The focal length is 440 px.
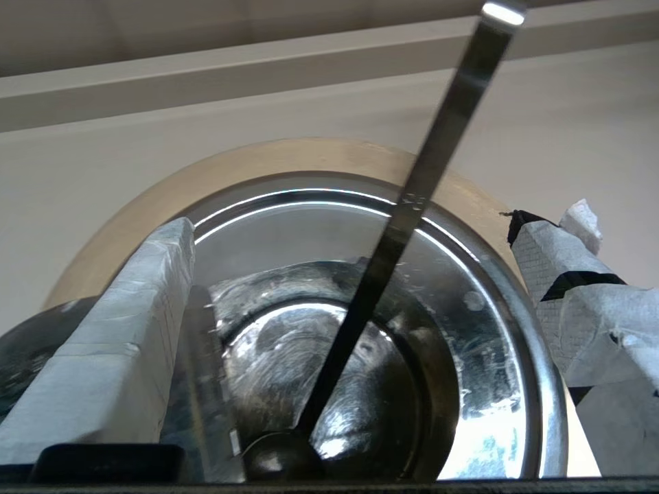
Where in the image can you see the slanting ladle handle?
(406, 206)

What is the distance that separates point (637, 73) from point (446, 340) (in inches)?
9.24

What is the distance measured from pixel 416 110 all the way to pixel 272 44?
0.323 ft

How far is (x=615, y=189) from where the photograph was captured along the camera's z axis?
0.880 feet

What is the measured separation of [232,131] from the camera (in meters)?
0.272

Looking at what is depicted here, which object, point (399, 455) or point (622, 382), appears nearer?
point (622, 382)

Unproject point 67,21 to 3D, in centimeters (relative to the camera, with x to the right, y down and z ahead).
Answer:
(-13.7, -11.8, 22.6)

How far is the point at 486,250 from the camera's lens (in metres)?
0.244

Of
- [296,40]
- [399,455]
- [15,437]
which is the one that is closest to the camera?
[15,437]

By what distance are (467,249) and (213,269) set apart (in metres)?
0.138

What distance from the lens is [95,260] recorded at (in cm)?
23.2

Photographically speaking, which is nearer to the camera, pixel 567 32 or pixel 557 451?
pixel 557 451

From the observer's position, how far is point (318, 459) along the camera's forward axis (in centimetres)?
20.4

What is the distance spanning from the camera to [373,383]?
0.217m

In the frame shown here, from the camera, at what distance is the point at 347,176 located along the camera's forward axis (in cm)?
25.9

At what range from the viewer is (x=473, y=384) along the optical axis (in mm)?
218

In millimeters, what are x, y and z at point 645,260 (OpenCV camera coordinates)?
(178, 8, 251)

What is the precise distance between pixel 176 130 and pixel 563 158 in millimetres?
239
